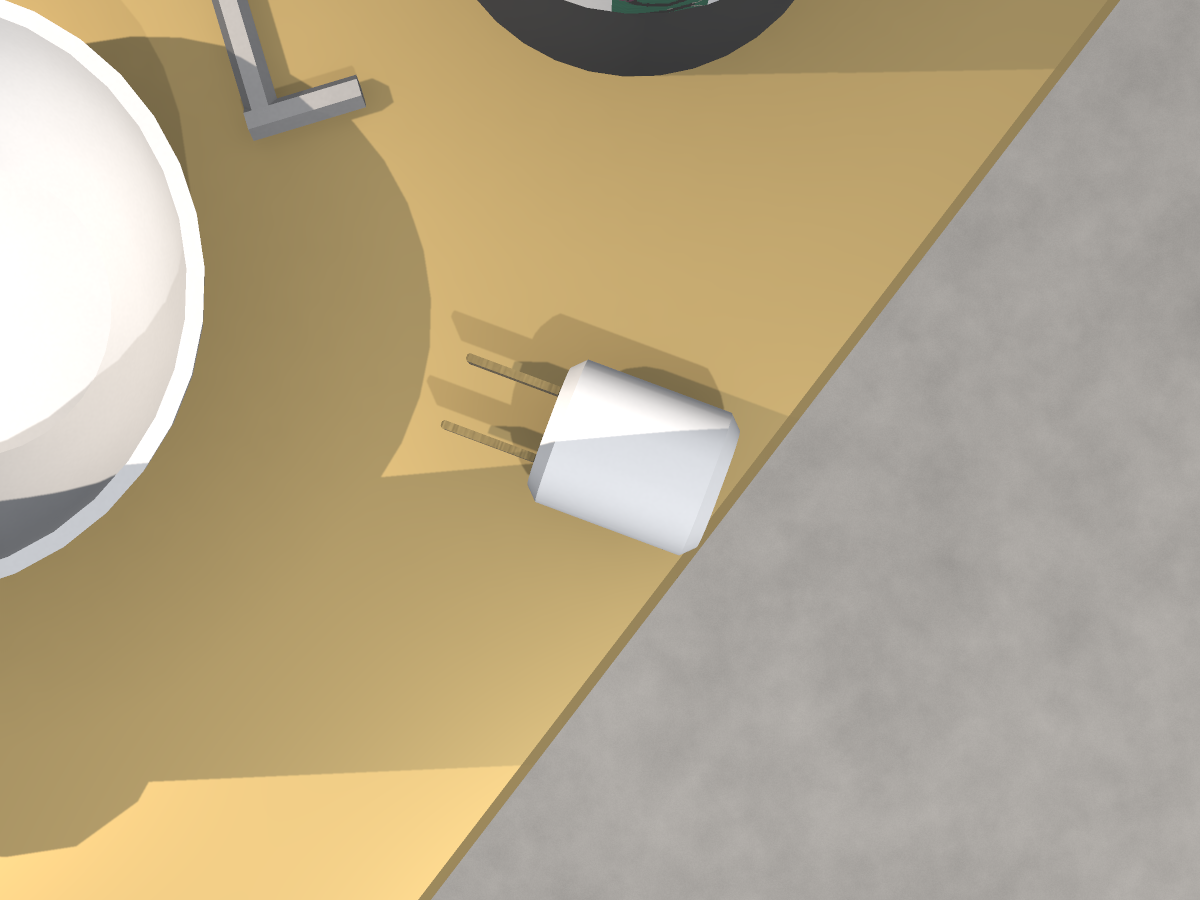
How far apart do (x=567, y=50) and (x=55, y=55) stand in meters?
0.09

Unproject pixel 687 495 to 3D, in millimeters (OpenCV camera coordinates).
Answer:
(15, 8, 294)

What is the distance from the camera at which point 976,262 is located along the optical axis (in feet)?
3.63

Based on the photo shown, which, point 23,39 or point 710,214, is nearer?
point 23,39

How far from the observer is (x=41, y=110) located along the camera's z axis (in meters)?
0.30

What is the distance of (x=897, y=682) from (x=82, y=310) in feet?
2.80

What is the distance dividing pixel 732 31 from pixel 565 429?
7.7 centimetres

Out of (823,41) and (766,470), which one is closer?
(823,41)

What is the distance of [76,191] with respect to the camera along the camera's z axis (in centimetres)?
31.1

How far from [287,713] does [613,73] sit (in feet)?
0.44

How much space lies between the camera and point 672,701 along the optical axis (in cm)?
109.6

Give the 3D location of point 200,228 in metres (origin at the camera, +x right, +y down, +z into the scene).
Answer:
(-0.074, -0.041, 0.318)

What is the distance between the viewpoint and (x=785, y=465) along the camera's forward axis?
3.615ft

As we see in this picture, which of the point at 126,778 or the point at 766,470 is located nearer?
the point at 126,778

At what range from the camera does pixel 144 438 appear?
0.919 ft

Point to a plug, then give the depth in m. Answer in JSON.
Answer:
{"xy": [625, 454], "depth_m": 0.294}

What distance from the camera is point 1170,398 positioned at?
1104 mm

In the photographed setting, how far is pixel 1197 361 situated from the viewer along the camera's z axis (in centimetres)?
110.5
